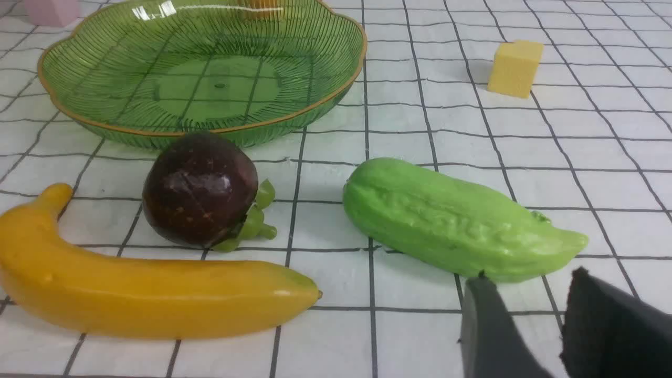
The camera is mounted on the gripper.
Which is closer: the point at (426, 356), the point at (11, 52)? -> the point at (426, 356)
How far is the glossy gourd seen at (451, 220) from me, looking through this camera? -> around 0.243 m
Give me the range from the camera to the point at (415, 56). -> around 0.455 m
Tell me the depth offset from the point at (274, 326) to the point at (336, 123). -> around 0.137 m
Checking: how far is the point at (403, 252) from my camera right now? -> around 0.268 m
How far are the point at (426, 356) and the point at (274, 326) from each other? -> around 0.076 m
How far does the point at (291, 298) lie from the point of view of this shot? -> around 0.230 m
